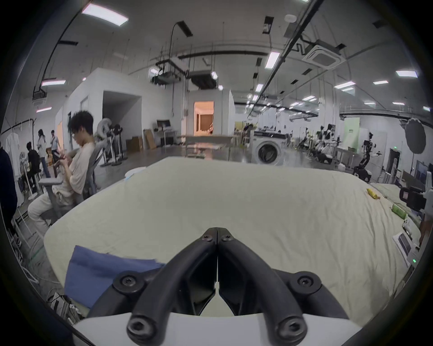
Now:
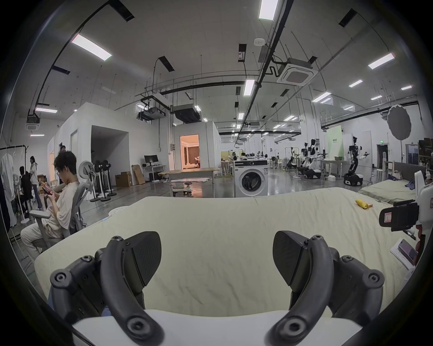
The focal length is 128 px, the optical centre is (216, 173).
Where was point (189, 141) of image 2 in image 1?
[202, 108]
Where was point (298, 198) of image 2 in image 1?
[318, 173]
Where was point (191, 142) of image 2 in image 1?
[204, 109]
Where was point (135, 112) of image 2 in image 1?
[148, 76]
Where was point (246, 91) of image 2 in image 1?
[268, 63]
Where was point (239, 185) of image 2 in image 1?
[255, 155]
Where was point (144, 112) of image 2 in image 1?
[158, 77]
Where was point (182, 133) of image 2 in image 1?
[197, 99]
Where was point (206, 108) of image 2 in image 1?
[224, 76]
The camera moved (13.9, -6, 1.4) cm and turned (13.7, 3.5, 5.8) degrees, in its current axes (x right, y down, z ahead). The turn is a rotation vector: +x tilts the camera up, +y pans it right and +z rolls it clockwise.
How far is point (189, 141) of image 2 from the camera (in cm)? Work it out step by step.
In image 1: (202, 108)
Lens distortion: too large to triangulate
Estimated depth ≈ 770.4 cm
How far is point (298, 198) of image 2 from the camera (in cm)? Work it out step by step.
In image 1: (318, 173)
Lens distortion: too large to triangulate
Estimated depth ≈ 84.4 cm
